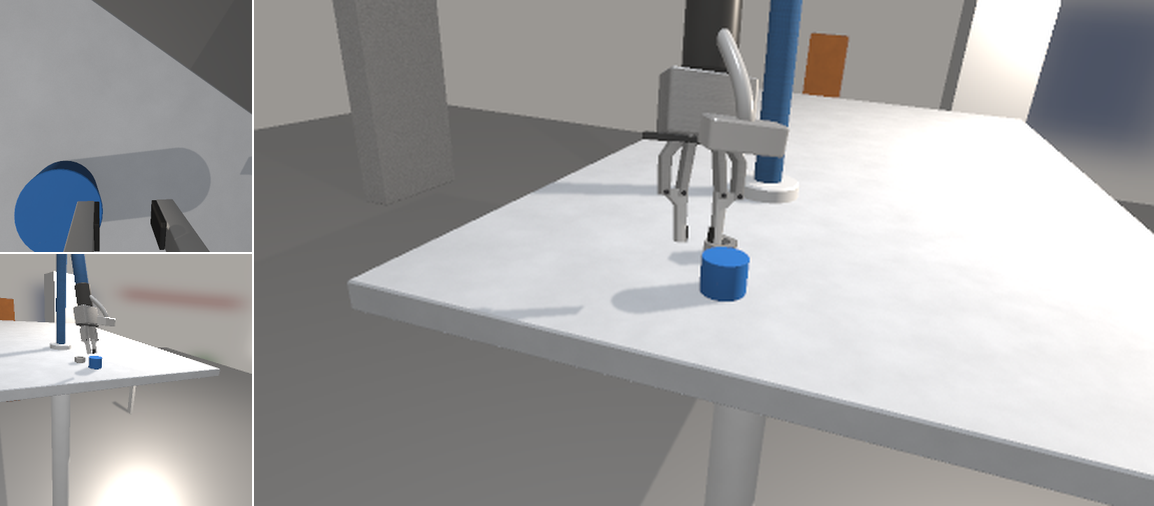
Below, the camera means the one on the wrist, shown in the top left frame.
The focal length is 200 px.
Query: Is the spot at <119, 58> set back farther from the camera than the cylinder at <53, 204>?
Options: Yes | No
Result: Yes
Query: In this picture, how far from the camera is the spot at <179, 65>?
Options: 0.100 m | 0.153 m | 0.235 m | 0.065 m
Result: 0.153 m
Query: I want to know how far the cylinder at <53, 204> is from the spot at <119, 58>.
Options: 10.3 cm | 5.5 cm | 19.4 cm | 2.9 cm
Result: 10.3 cm
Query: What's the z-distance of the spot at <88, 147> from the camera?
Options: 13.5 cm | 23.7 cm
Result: 13.5 cm
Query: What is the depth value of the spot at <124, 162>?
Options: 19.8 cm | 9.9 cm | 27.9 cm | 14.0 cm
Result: 14.0 cm
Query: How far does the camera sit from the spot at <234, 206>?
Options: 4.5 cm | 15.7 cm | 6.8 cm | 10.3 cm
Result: 15.7 cm
